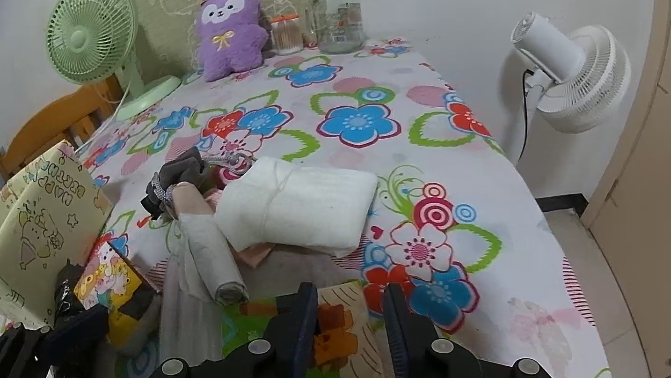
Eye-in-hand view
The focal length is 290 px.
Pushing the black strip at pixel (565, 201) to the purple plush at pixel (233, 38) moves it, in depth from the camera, closer
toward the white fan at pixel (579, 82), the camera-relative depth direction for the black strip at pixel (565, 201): closer
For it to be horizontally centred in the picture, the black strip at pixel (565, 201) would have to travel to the left.
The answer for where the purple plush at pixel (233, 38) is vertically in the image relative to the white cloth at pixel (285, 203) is up.
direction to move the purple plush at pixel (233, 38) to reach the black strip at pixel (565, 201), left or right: right
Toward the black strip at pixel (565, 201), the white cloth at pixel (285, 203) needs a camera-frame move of 39.0 inches right, 2.8 inches up and 33.2 inches forward.
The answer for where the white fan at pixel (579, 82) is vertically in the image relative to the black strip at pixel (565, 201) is up.
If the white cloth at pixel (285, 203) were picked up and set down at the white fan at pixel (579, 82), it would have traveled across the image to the right.
